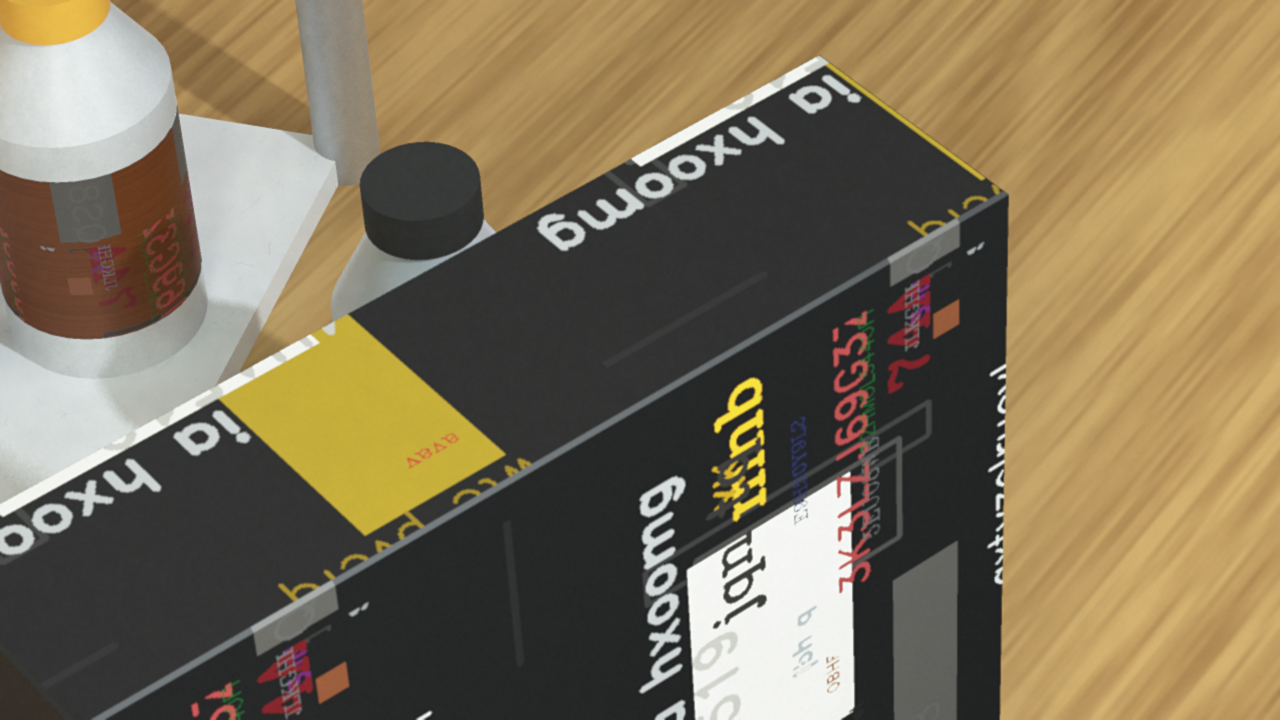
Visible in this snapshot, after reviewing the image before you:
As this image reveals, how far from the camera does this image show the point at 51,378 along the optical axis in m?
1.174

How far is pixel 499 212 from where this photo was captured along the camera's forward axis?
1.230 m

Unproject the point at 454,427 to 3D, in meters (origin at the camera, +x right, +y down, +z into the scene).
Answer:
(-0.033, 0.012, 0.760)

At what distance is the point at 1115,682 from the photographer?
3.559 ft

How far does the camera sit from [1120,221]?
121.5 cm

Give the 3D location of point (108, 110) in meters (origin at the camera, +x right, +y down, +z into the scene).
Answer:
(-0.141, -0.066, 1.117)

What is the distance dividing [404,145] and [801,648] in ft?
0.850

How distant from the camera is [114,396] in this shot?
116.8 cm

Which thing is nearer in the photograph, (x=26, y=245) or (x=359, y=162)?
(x=26, y=245)

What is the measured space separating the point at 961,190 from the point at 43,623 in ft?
0.641

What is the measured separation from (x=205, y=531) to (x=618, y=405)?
0.257ft

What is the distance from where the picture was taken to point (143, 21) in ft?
4.277

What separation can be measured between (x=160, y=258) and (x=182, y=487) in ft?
1.340

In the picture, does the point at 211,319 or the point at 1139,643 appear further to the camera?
the point at 211,319

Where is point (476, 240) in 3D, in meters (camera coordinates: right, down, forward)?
(-0.041, -0.030, 1.051)

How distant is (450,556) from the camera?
0.750 m

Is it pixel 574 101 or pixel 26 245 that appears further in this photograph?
pixel 574 101

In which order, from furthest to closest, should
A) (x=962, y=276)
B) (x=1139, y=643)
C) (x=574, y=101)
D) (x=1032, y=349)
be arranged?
(x=574, y=101) → (x=1032, y=349) → (x=1139, y=643) → (x=962, y=276)

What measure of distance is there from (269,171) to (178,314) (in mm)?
78

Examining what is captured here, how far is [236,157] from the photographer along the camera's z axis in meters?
1.240

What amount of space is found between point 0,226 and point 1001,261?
416 mm

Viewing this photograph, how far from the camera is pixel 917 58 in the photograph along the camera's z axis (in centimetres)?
127.3

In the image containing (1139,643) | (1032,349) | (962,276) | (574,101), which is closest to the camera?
(962,276)
